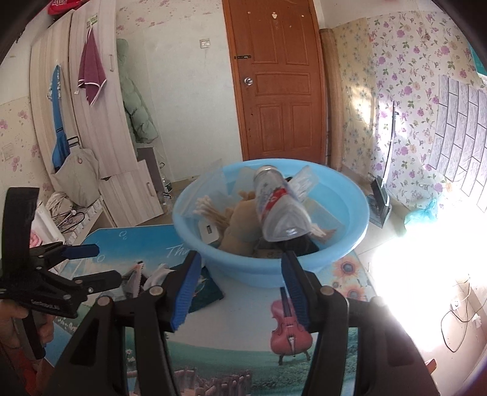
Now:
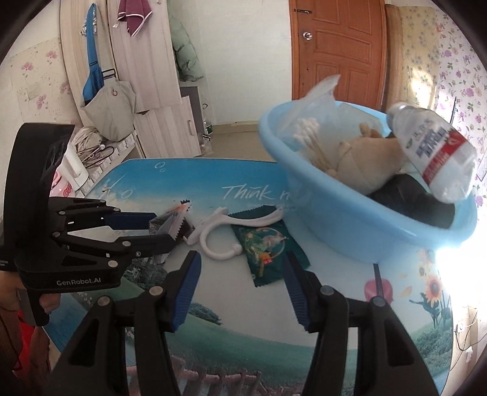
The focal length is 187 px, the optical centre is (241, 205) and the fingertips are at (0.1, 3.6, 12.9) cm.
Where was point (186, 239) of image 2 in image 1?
[143, 287]
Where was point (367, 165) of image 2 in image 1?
[243, 223]
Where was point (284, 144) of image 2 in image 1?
[183, 221]
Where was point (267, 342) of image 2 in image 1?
[198, 348]
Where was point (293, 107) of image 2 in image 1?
[194, 188]
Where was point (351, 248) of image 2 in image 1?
[253, 281]
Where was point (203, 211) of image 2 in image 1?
[153, 268]
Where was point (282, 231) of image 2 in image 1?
[204, 274]
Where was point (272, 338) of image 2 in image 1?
[202, 345]
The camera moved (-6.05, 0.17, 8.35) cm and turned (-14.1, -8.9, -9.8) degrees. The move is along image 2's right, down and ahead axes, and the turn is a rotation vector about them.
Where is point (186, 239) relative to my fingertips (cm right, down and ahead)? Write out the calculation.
In image 1: (143, 287)
Lens distortion: too large to triangulate
Estimated depth ≈ 17.5 cm
Right of the camera ≈ -5.3 cm
Down from the camera ≈ 3.3 cm
Offset = (right, down, depth) − fingertips = (-5.3, 3.3, 17.5) − (0.1, 3.6, 12.9) = (-5.4, -0.3, 4.6) cm
Between the fingers? no
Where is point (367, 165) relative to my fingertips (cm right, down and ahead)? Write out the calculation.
In image 1: (243, 223)
Lens distortion: too large to triangulate
Estimated depth ≈ 11.6 cm
Right of the camera ≈ 9.6 cm
Down from the camera ≈ -3.0 cm
Offset = (right, down, depth) − fingertips = (9.6, -3.0, 11.6) − (0.1, 3.6, 12.9) = (9.5, -6.6, -1.3) cm
Between the fingers? no
